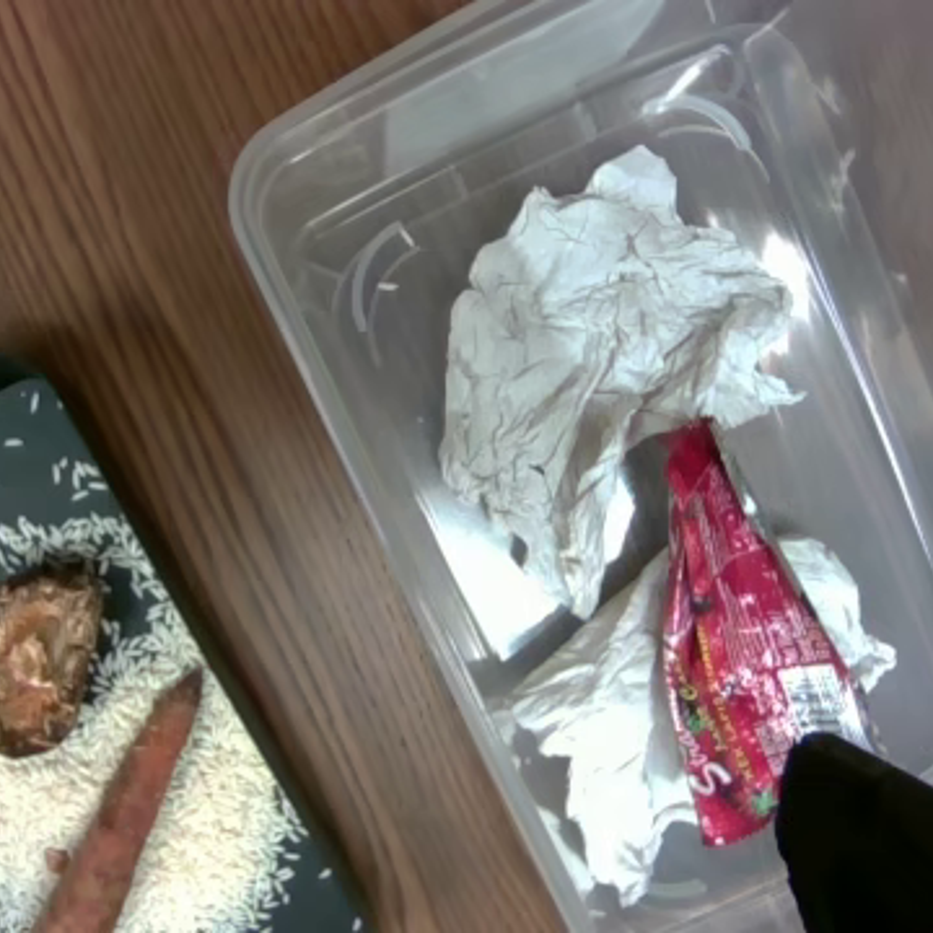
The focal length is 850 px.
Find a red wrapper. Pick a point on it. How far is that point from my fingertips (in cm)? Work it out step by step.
Where the fingertips would meet: pixel (372, 766), depth ≈ 9.5 cm
Red wrapper: pixel (760, 688), depth ≈ 27.1 cm
Ahead = object depth - fingertip depth = 27.1 - 9.5 = 17.6 cm
Right of the fingertips ≈ 12.4 cm
Down from the fingertips ≈ 3.7 cm
Distance = √(ahead² + right² + down²) = √(17.6² + 12.4² + 3.7²) = 21.8 cm
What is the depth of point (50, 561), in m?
0.30
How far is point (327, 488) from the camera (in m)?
0.30
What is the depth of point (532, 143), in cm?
28.3
